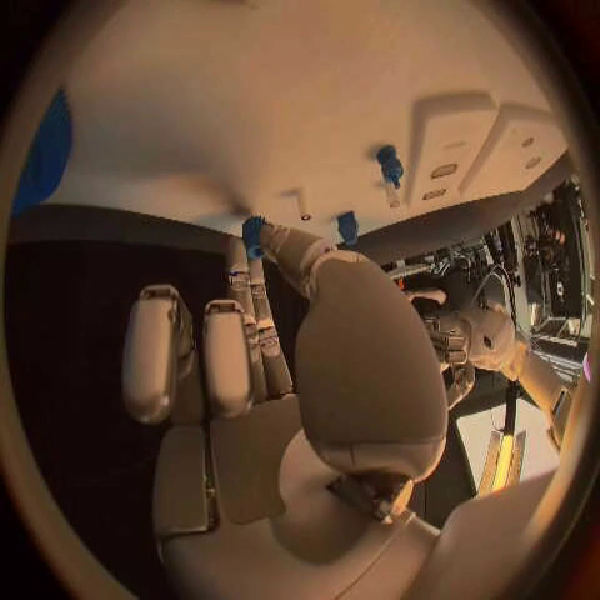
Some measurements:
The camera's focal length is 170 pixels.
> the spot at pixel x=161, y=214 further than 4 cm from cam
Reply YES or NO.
YES
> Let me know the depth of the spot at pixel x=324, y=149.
Around 8.3 cm
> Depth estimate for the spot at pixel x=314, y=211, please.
Around 15.1 cm
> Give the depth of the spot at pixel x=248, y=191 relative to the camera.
Around 10.4 cm
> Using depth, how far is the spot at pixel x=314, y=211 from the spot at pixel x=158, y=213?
Around 13.1 cm
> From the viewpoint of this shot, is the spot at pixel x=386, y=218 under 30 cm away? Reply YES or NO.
YES
